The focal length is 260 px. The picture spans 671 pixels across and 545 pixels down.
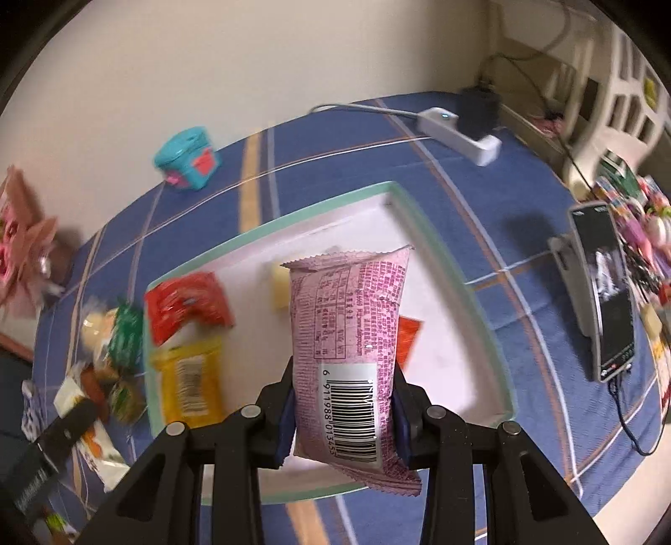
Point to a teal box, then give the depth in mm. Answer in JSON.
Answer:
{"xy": [186, 164], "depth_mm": 295}

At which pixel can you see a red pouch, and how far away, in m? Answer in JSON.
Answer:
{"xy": [186, 310], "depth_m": 0.196}

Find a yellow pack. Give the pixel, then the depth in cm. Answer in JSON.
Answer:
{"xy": [188, 377], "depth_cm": 17.1}

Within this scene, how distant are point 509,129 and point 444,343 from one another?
1.286ft

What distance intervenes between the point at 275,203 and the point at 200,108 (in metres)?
0.272

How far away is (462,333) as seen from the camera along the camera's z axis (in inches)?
7.34

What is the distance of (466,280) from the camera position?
20.8 cm

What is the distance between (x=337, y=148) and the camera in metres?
0.313

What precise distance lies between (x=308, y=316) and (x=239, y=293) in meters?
0.169

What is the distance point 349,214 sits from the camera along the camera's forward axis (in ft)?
0.828

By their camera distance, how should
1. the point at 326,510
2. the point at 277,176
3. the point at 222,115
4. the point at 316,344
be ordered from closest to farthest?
the point at 316,344, the point at 326,510, the point at 277,176, the point at 222,115

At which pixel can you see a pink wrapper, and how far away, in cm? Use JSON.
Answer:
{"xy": [350, 356], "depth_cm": 8.6}

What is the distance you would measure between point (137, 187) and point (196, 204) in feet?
0.775

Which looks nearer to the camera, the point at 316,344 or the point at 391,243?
the point at 316,344

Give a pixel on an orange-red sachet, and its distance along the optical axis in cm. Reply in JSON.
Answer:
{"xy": [409, 335], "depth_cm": 19.0}

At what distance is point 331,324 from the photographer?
91 mm

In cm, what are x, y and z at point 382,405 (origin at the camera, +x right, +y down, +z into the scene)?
(1.5, 3.8, 8.3)

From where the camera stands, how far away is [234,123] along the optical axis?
14.07 inches

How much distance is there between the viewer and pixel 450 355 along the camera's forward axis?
0.184 metres

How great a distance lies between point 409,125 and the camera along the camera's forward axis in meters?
0.319

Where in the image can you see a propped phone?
(604, 289)

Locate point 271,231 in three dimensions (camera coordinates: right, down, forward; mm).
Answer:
(-66, -63, 243)
